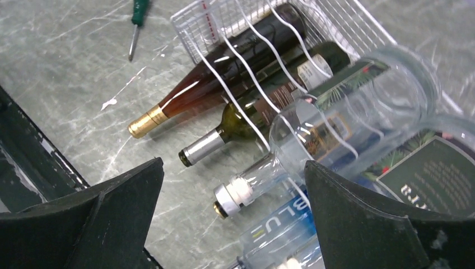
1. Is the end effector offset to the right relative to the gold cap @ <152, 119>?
Yes
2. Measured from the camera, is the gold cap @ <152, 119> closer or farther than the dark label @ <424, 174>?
Farther
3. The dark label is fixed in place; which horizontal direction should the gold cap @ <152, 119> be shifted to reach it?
Right
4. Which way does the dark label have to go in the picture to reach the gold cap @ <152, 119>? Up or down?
Up
